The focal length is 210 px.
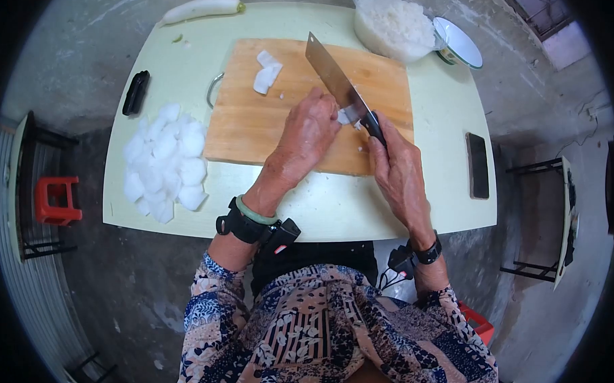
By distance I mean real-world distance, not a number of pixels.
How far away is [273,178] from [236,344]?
21.5cm

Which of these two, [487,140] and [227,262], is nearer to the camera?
[227,262]

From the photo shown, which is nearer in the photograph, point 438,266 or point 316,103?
point 316,103

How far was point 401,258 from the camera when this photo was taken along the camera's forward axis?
0.955 ft

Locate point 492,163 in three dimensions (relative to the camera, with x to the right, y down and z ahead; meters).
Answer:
(0.512, -0.073, 0.398)

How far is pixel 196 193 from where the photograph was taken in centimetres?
31.4

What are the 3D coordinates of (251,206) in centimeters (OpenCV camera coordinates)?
(-7.2, 1.9, 26.2)

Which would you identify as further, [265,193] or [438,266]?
[438,266]

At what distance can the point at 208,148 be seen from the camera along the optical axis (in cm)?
31.9

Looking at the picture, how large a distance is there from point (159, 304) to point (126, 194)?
106.7 cm

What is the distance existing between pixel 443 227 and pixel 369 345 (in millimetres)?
312

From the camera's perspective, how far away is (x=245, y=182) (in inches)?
13.21

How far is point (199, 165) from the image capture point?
31.6 cm

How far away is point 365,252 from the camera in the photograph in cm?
55.3

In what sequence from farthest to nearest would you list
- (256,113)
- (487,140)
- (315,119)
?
1. (487,140)
2. (256,113)
3. (315,119)

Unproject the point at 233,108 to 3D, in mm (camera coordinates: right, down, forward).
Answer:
(-126, -143, 321)

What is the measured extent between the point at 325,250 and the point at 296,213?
214 mm

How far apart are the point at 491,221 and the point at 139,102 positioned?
89.4cm

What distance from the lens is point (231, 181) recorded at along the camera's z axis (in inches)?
13.16

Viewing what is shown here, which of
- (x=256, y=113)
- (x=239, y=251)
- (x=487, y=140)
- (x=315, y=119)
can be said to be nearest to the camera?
(x=315, y=119)

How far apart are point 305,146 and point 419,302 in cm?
34.4

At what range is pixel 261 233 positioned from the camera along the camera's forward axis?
28.5cm

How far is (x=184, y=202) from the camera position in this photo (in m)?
0.30
